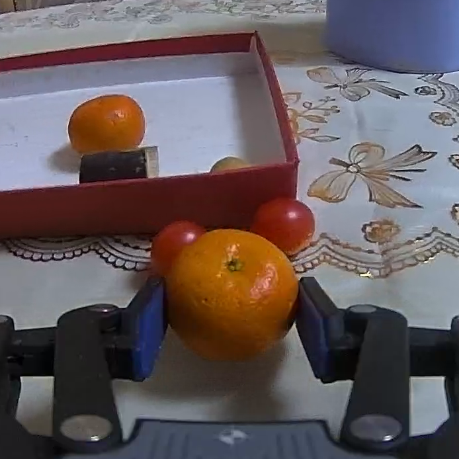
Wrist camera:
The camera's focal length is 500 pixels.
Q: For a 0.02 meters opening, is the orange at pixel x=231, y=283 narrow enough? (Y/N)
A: N
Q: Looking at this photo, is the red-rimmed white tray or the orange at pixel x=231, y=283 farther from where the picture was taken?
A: the red-rimmed white tray
